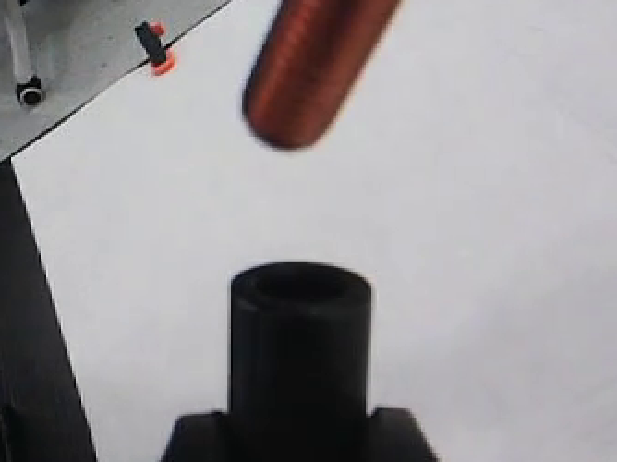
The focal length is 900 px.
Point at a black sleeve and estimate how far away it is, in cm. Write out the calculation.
Position in the image: (298, 342)
Opposite edges: (227, 412), (366, 415)
Apparent span = sqrt((366 - 227)**2 + (415 - 412)**2) = 139 px
Physical span ~ 1.7 cm
Distance = focal length * physical span / apparent span = 900 * 1.7 / 139 = 11.0 cm
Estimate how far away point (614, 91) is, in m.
0.47
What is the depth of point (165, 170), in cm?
59.7
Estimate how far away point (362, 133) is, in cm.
53.4
